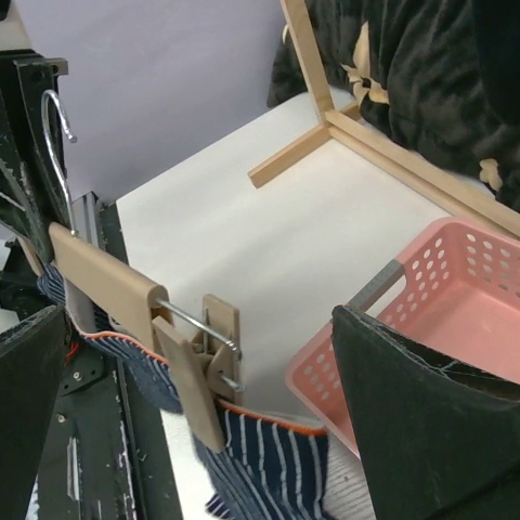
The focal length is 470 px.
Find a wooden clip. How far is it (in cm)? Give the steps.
Location: (196, 398)
Edges: (169, 323), (215, 451)
Size in pixels = sqrt((215 - 169)^2 + (451 - 323)^2) = 136 px
Actual size: about 5.0 cm
Depth = focal length * actual size / size in pixels = 470 * 5.0 / 136 = 17.3 cm
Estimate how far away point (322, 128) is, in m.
0.653
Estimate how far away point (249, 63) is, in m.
0.784
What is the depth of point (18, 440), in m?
0.110
